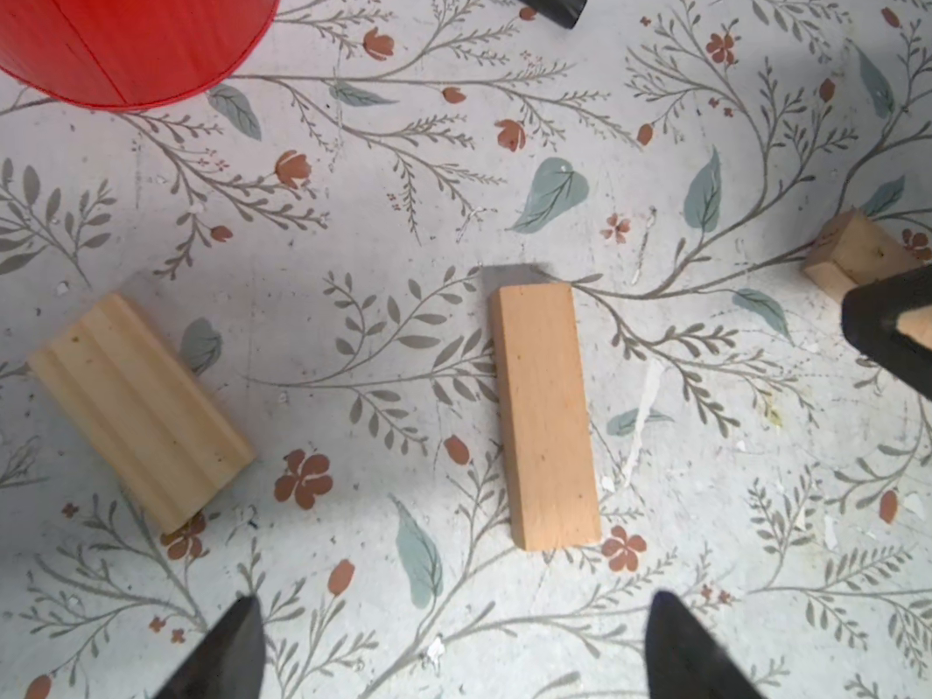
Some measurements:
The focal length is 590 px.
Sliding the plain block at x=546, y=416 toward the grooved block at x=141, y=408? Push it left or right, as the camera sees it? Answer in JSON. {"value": "left"}
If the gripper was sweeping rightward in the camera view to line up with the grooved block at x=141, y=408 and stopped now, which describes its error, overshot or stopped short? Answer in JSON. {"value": "overshot"}
